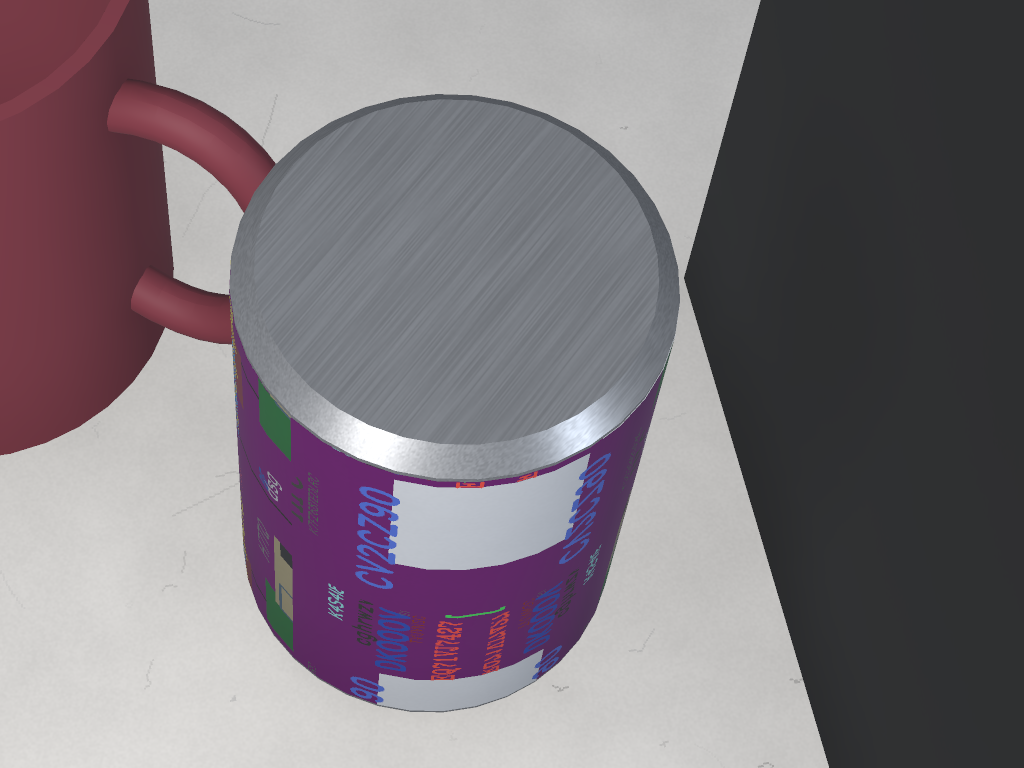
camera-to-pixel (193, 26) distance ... 52.7 cm
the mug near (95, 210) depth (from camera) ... 41.9 cm
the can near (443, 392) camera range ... 36.0 cm
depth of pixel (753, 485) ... 47.5 cm
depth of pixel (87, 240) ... 42.4 cm
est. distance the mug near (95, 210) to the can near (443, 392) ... 9.4 cm
